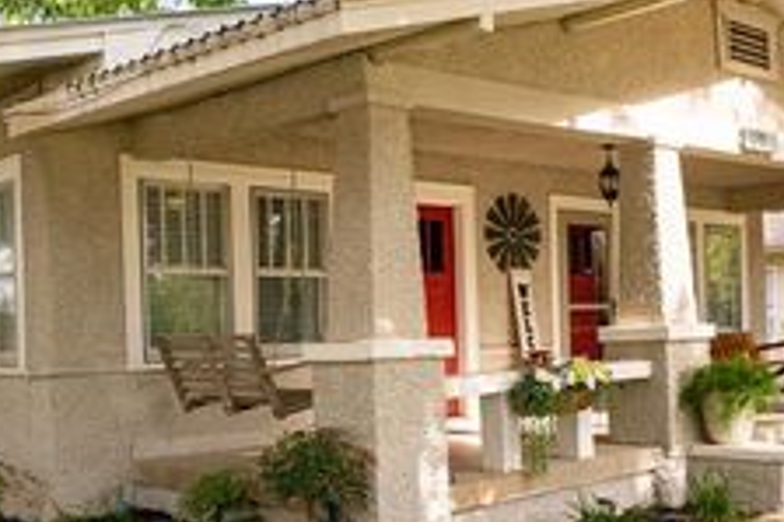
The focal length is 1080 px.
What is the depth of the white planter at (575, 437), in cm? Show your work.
Opposite edges: (576, 411), (576, 461)
Real span ≈ 31.4 cm
Apparent span = 461 - 411 = 50 px
Depth = focal length * real span / apparent span = 1080 * 31.4 / 50 = 678.2 cm
